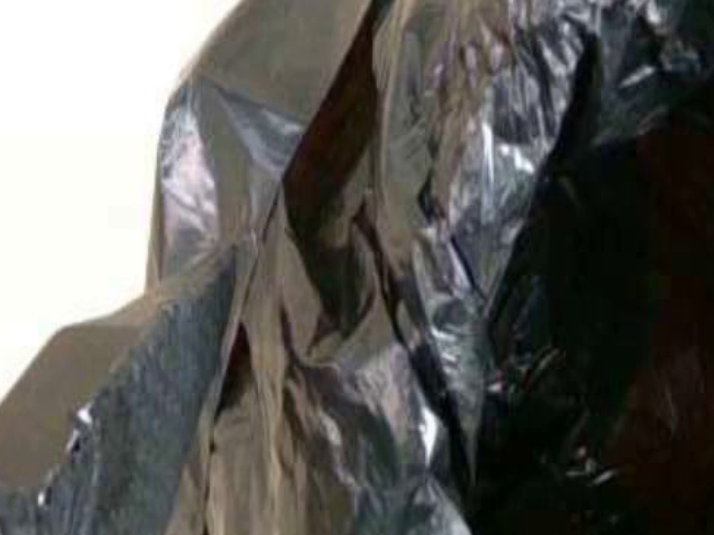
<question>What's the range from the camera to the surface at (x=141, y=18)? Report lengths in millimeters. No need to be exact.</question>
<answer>Close to 339 mm.</answer>
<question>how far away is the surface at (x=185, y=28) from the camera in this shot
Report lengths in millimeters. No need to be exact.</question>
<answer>Close to 342 mm.</answer>
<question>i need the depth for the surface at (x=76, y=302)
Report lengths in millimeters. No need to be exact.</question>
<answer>That's 350 mm.</answer>
